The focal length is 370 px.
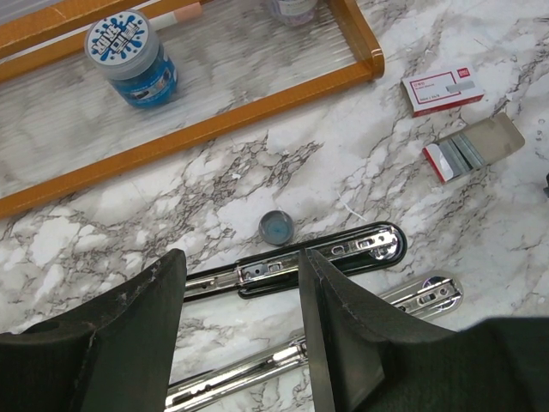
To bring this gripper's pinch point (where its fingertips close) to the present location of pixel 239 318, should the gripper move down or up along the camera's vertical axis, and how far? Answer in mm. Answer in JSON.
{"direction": "down", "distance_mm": 82}

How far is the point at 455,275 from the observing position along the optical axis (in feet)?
1.078

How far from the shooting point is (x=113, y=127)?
0.402 metres

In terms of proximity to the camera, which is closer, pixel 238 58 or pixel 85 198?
pixel 85 198

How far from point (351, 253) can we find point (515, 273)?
0.145 meters

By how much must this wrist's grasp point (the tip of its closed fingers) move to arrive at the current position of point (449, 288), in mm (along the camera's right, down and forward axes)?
(152, 46, 151)

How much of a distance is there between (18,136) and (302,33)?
1.124 feet

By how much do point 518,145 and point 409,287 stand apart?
16.5 cm

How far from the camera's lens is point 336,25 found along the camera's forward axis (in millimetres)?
411

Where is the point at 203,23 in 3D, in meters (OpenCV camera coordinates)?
(-0.083, -0.213, 0.431)

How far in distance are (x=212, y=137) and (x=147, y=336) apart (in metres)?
0.296

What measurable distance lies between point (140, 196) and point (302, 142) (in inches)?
6.88

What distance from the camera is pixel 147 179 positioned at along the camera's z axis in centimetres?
38.3

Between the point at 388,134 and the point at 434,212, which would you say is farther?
the point at 388,134

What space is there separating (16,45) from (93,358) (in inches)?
10.92

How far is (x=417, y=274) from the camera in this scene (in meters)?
0.332

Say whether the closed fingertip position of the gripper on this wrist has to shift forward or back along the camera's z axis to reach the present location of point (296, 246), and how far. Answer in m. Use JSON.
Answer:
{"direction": "forward", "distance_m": 0.191}

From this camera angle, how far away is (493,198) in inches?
13.54

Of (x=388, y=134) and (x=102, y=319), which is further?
(x=388, y=134)

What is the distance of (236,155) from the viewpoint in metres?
0.380

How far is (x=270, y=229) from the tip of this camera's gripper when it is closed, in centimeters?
20.2

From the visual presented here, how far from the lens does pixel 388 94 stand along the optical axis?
15.10 inches

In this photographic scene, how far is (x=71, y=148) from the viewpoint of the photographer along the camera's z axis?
401mm

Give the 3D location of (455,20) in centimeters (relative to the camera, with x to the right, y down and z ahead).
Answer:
(19.3, -19.7, 40.0)

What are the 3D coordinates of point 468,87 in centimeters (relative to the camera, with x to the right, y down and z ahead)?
(18.9, -11.5, 36.6)

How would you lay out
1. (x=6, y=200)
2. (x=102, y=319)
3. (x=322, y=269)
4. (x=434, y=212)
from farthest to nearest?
(x=6, y=200), (x=434, y=212), (x=322, y=269), (x=102, y=319)

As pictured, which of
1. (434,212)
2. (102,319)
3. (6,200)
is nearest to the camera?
(102,319)
